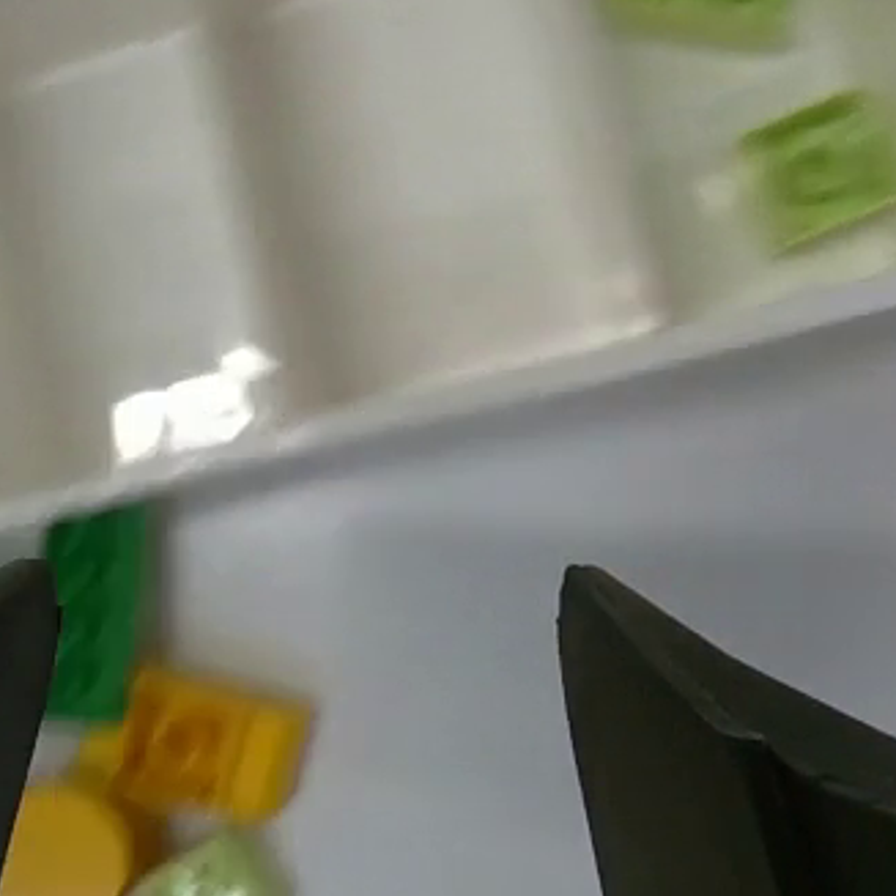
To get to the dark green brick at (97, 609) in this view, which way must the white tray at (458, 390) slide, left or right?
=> left
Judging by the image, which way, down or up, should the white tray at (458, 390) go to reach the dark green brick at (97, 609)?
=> down
